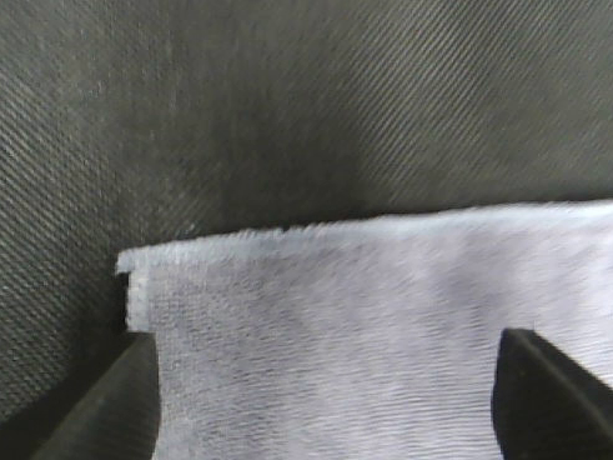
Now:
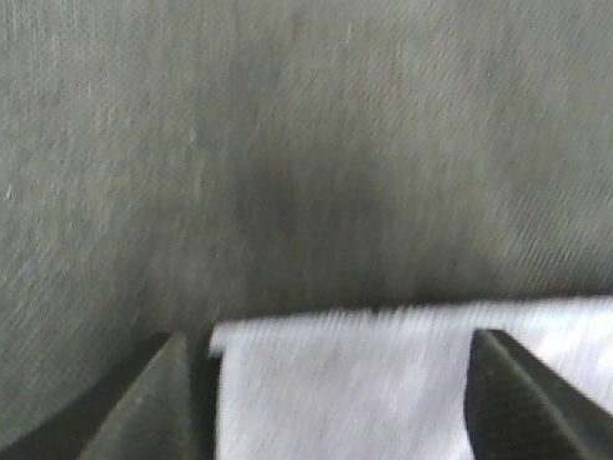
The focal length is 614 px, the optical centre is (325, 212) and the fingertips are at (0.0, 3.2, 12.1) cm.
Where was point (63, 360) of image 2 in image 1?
[35, 268]
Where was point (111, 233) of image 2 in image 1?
[83, 144]
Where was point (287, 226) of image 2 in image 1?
[265, 147]
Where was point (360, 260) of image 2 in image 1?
[338, 182]
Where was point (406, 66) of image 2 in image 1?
out of view
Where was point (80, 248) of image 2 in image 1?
[51, 157]
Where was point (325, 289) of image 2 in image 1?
[302, 208]
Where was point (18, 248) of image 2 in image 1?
out of view
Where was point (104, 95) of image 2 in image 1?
[77, 2]
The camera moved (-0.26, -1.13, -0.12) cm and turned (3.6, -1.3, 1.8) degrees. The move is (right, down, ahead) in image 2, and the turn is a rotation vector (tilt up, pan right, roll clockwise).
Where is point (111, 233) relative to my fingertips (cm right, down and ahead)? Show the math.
Same point in image 1: (83, 144)
Lens distortion: small
Without the rotation = (83, 144) rotated by (-3.6, 1.3, -1.8) degrees = (99, 191)
Shift in y = 191 - 233 = -42 px
Pixels from centre = 191 - 212 = -21 px
Depth = (focal length * move down - pixels from centre * move ahead) / shift = (614 * (-1.13) - (-21) * (-0.12)) / (-42) = (-693.82 - 2.52) / (-42) = -696.34 / (-42) = 16.6 cm
Right of the camera = (x - centre x) * depth / focal length = (111 - 325) * 16.6 / 614 = -5.8 cm
Down from the camera = (y - centre y) * depth / focal length = (233 - 212) * 16.6 / 614 = 0.6 cm
From the fingertips = (right, down, depth) - fingertips = (-5.8, 0.6, 16.6) - (0.0, 3.2, 12.1) = (-5.8, -2.6, 4.5) cm
Would closing now pinch that exact spot? no
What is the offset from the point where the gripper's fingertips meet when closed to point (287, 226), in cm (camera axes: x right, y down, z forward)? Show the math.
Same point in image 1: (265, 147)
Lens distortion: small
Without the rotation = (265, 147) rotated by (-3.6, 1.3, -1.8) degrees = (278, 188)
Shift in y = 188 - 226 = -38 px
Pixels from centre = 188 - 212 = -24 px
Depth = (focal length * move down - pixels from centre * move ahead) / shift = (614 * (-1.13) - (-24) * (-0.12)) / (-38) = (-693.82 - 2.88) / (-38) = -696.7 / (-38) = 18.3 cm
Right of the camera = (x - centre x) * depth / focal length = (287 - 325) * 18.3 / 614 = -1.1 cm
Down from the camera = (y - centre y) * depth / focal length = (226 - 212) * 18.3 / 614 = 0.4 cm
From the fingertips = (right, down, depth) - fingertips = (-1.1, 0.4, 18.3) - (0.0, 3.2, 12.1) = (-1.1, -2.8, 6.2) cm
Would closing now pinch that exact spot? no
